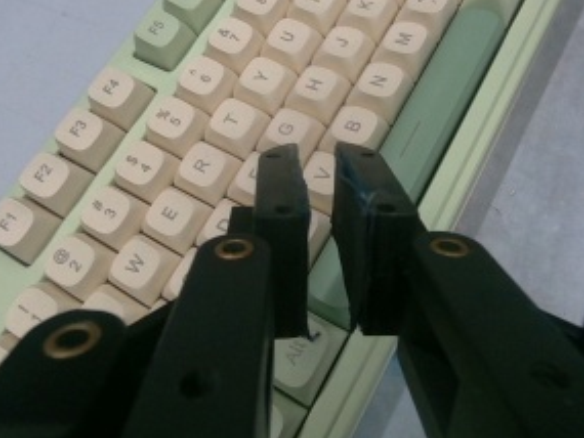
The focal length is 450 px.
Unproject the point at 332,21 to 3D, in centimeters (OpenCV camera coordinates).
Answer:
(1.5, -7.3, 16.2)

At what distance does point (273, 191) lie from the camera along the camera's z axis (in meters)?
0.089

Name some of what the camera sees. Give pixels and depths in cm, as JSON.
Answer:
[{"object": "space bar", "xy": [447, 74], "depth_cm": 14.3}]

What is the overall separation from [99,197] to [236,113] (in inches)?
2.07

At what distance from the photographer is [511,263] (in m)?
0.145

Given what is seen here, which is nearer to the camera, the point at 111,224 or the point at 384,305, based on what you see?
the point at 384,305

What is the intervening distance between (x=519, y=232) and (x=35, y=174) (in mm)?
163

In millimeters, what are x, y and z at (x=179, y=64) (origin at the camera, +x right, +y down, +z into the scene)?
(-43, -59, 167)

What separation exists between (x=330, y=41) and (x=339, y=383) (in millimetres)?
112

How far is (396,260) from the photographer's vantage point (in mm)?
83

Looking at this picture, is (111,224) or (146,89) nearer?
(111,224)

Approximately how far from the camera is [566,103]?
0.527ft

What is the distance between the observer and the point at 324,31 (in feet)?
0.529

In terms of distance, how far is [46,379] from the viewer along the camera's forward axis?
54 mm

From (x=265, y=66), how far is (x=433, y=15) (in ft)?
0.198

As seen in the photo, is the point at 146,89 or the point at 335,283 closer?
the point at 335,283

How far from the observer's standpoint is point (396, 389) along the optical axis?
0.138 metres

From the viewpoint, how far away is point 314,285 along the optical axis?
12.6cm
